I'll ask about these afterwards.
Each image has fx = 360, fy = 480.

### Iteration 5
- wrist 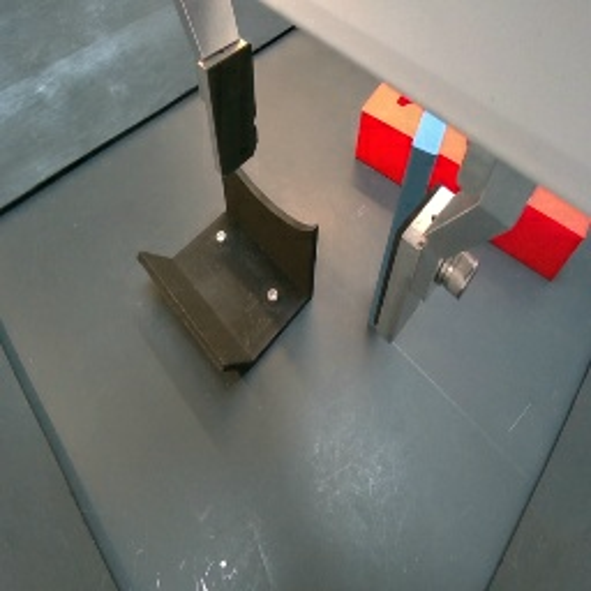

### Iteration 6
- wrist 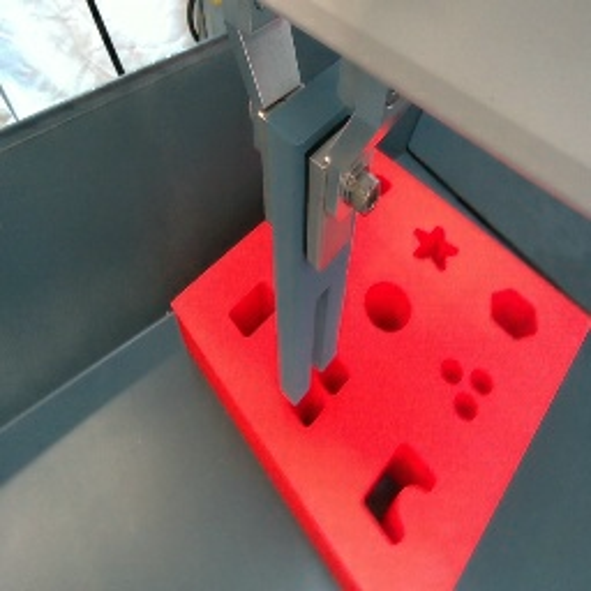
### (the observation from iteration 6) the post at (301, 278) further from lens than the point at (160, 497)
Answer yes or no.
No.

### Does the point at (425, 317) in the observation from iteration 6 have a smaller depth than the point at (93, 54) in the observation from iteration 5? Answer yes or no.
Yes.

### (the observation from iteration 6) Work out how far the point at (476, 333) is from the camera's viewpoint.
0.263 m.

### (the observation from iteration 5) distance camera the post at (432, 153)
0.208 m.

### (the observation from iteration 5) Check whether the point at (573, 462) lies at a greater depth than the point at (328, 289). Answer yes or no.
No.

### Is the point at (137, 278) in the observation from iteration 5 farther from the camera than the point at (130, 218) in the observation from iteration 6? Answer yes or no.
Yes.

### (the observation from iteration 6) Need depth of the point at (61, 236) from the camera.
0.251 m.

